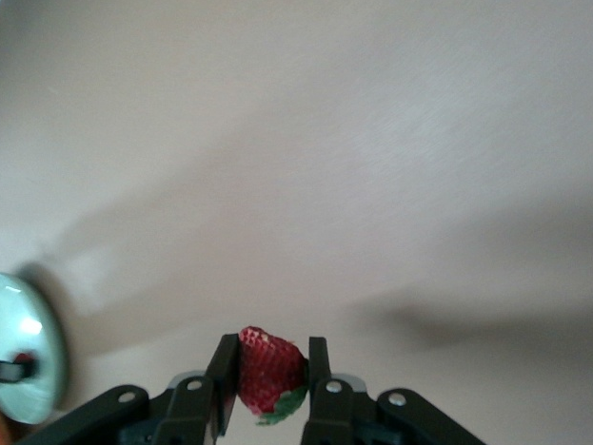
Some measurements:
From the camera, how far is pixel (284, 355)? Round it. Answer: Roughly 14cm.
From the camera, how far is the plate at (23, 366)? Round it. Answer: Roughly 45cm.
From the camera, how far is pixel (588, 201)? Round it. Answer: Roughly 17cm.
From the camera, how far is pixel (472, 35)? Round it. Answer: Roughly 19cm.
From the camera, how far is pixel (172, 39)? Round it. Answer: Roughly 29cm.
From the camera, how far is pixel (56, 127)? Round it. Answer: Roughly 40cm.
